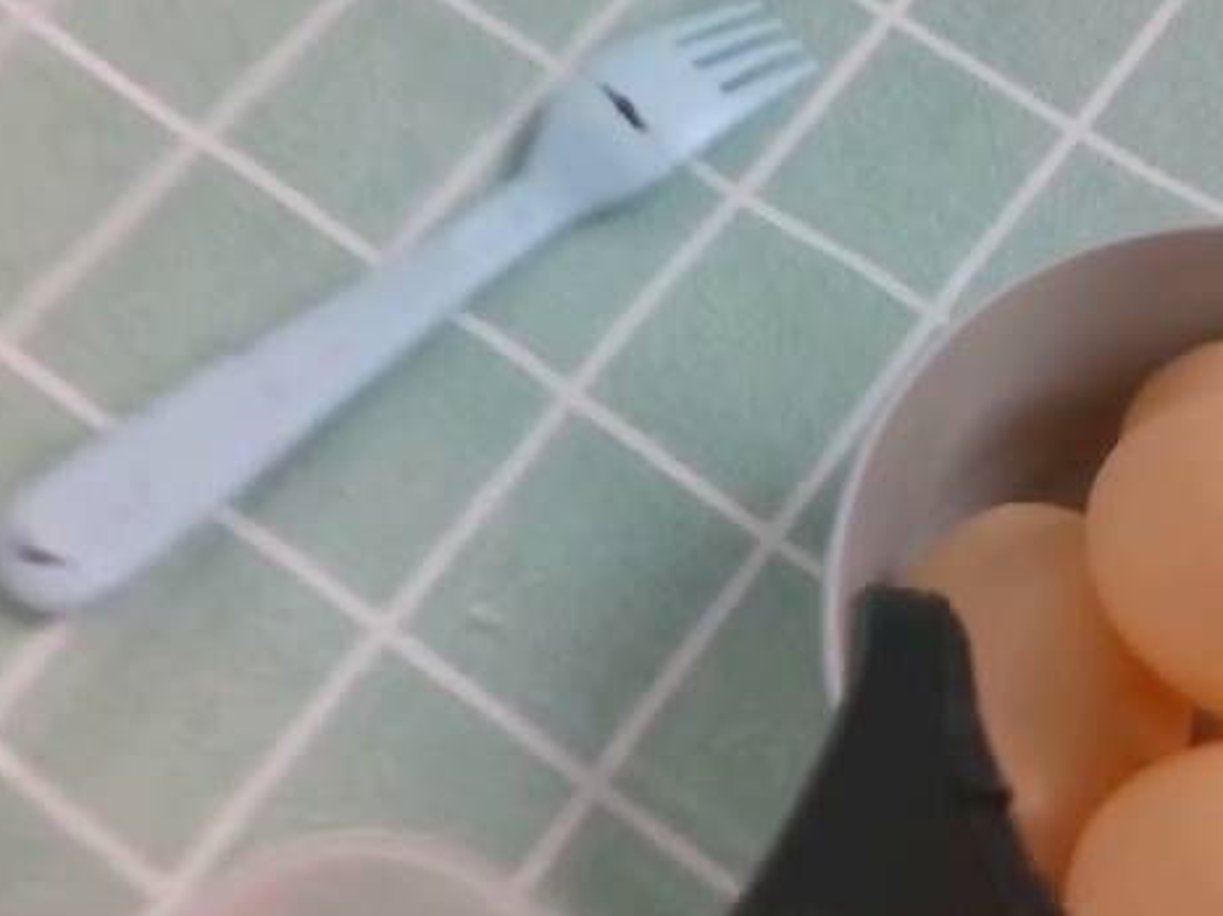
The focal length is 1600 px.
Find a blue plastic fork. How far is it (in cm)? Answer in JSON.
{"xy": [661, 93], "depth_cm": 27.6}
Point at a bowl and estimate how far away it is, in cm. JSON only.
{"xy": [408, 901], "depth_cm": 23.0}
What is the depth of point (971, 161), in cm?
28.7
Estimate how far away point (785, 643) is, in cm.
25.2
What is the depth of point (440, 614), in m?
0.253
